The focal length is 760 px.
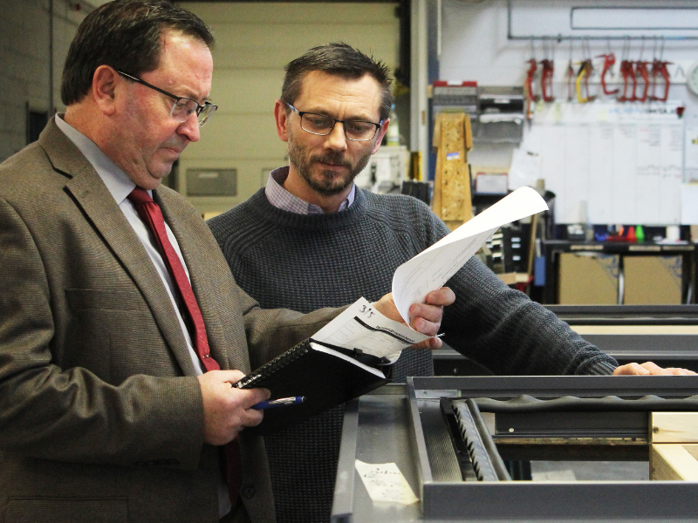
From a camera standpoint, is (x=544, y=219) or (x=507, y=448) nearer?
(x=507, y=448)

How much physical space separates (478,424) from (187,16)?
0.73 meters

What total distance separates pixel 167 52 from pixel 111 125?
0.45 feet

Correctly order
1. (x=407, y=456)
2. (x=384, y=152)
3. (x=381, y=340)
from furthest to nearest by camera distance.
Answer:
(x=384, y=152), (x=381, y=340), (x=407, y=456)

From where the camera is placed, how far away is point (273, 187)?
5.37ft

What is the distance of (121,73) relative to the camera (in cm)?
111

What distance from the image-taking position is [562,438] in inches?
44.9

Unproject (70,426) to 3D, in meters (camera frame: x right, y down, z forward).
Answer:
(-0.35, 0.21, 0.97)

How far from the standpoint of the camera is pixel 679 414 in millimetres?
1110

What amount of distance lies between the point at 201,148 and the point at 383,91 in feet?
21.4

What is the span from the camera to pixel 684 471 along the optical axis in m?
0.98

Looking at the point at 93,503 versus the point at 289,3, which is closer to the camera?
the point at 93,503

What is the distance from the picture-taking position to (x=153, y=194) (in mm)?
1301

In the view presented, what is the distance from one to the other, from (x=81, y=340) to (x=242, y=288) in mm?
529

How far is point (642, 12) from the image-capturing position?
6.98 metres

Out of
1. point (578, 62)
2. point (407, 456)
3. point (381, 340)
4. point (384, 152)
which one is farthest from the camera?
point (578, 62)

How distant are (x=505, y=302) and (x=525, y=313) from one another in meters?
0.06

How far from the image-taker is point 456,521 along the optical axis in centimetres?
72

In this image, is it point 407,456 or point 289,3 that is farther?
point 289,3

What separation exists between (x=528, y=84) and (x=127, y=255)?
250 inches

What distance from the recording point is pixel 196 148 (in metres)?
7.92

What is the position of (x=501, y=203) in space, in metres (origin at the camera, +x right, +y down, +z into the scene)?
(0.21, -0.08, 1.03)

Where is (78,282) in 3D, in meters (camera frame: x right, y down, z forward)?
(-0.36, 0.03, 1.04)
